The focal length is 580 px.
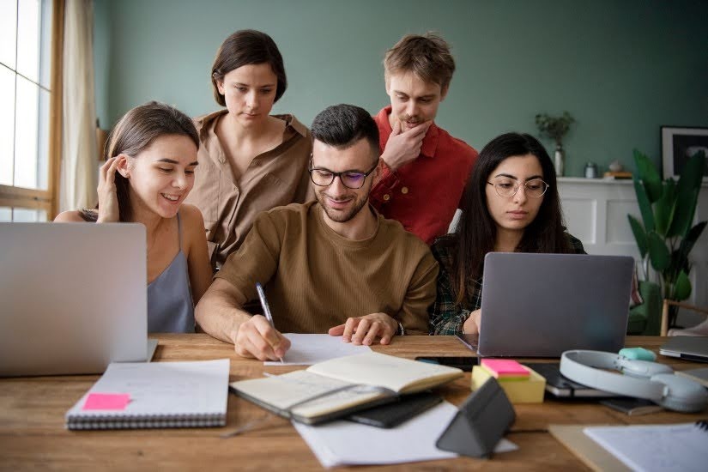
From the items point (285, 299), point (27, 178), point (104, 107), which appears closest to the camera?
point (285, 299)

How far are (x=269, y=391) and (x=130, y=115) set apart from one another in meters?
1.12

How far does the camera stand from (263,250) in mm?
1742

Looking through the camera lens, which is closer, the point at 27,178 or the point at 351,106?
the point at 351,106

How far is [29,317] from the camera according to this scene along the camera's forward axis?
1055 millimetres

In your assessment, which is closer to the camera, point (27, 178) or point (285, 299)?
point (285, 299)

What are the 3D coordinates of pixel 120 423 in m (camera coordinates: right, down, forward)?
(-0.33, 0.26, 0.82)

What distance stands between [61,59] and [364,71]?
2.47 m

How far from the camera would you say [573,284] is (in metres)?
1.22

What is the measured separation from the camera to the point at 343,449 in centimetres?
75

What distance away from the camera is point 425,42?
2.24 meters

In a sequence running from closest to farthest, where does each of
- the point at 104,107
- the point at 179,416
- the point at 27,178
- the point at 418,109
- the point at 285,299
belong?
the point at 179,416, the point at 285,299, the point at 418,109, the point at 27,178, the point at 104,107

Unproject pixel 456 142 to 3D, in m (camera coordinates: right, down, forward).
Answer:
(0.43, -0.40, 2.45)

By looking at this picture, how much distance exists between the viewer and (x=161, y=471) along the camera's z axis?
70 cm

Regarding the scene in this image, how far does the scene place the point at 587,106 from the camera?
18.2 ft

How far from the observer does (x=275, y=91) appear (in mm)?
2266

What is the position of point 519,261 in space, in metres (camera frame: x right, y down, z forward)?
(0.34, 0.05, 1.19)

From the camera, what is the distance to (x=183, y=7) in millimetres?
4969

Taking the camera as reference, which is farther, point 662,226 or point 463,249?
point 662,226

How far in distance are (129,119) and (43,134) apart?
2.95 metres

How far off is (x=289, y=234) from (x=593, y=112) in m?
4.67

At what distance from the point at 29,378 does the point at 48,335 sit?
0.08m
